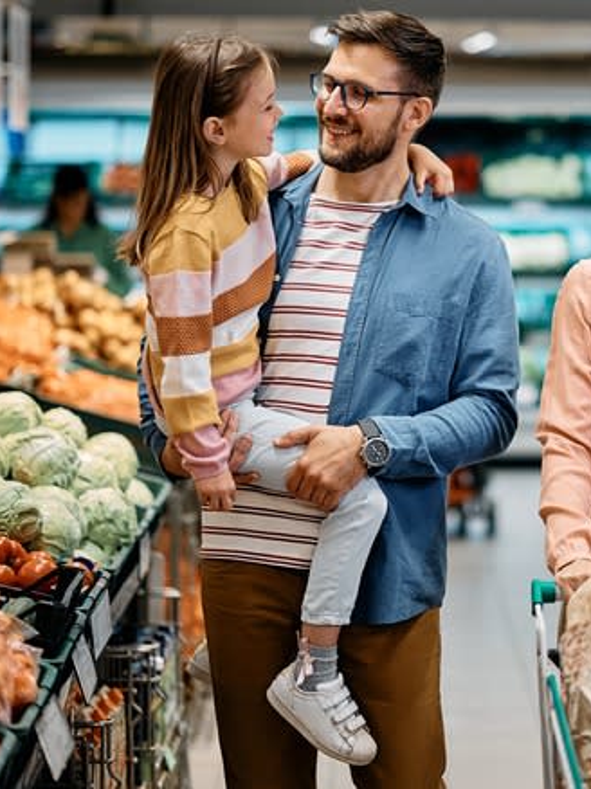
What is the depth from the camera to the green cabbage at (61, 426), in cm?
446.9
